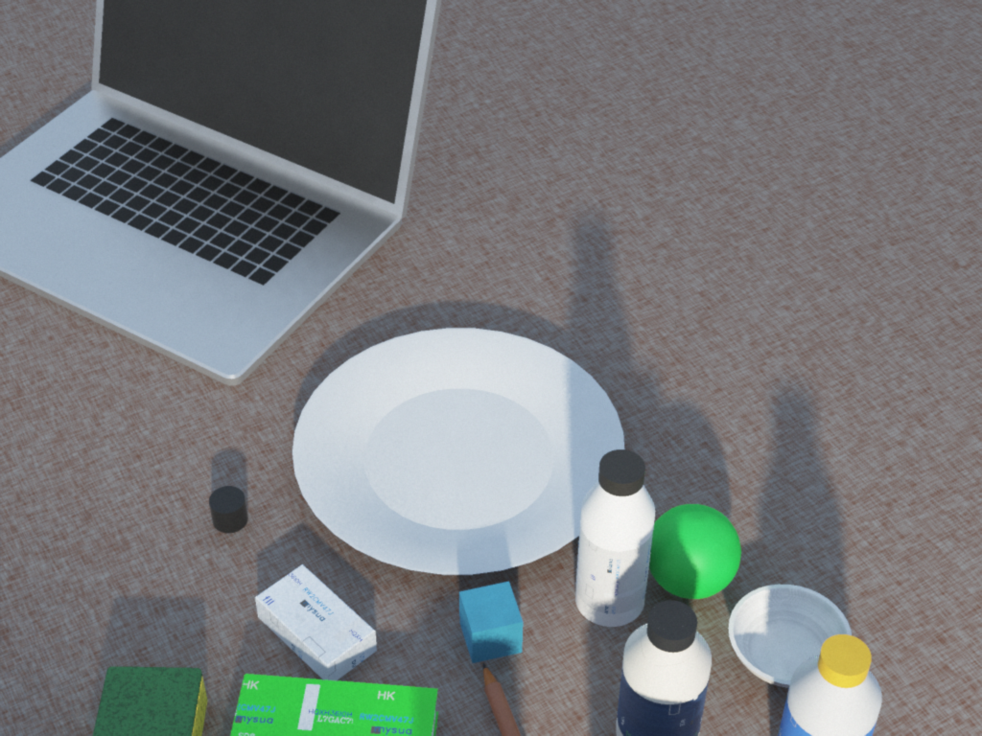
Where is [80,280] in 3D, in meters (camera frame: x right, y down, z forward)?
(-0.347, -0.074, 1.384)

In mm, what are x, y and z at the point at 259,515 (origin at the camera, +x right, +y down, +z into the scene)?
(-172, 109, 1220)

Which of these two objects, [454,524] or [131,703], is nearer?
[131,703]

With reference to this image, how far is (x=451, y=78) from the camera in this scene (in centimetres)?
161.3

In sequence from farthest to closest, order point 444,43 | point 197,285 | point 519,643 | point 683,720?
point 444,43 > point 197,285 > point 519,643 > point 683,720

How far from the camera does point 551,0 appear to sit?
171.2cm

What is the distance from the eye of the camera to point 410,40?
4.512ft

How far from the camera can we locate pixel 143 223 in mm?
1435

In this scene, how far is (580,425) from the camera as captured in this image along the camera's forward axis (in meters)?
1.27

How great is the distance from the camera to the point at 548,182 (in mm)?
1499

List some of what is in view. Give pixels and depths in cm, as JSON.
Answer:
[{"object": "box", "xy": [315, 624], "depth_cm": 112.0}, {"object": "bottle", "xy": [833, 692], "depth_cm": 98.3}]

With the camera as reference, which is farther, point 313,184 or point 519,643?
point 313,184

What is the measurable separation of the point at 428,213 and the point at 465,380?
0.22 m

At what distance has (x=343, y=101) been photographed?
1.43 m

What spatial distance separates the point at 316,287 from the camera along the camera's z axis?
1379mm

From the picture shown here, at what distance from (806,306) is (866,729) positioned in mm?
475

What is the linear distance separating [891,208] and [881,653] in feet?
1.61

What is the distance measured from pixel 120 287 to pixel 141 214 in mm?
95
